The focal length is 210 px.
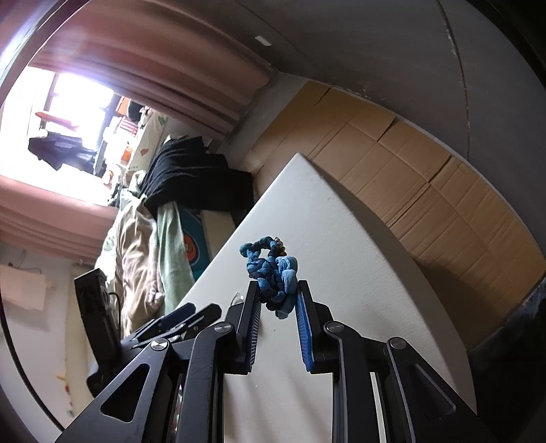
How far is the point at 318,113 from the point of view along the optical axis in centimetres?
86.3

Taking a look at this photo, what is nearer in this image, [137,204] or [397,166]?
[397,166]

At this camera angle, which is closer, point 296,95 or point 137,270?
point 137,270

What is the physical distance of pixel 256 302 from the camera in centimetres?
10.3

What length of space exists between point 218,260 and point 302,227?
169 millimetres

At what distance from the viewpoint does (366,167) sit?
0.643 meters

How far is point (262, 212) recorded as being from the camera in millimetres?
267

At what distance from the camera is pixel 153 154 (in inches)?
53.70

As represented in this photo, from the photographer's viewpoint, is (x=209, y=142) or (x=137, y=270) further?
(x=209, y=142)

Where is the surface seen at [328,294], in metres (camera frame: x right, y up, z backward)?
(0.046, -0.053, -0.175)

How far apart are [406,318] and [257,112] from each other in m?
1.484

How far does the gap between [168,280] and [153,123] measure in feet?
4.323

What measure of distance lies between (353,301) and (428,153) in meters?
0.602

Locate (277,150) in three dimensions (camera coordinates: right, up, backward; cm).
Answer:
(0.6, 42.9, -101.6)

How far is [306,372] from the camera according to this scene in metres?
0.170

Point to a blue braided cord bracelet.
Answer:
(273,273)

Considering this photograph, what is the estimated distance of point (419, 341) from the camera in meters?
0.108

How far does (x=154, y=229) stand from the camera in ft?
2.213
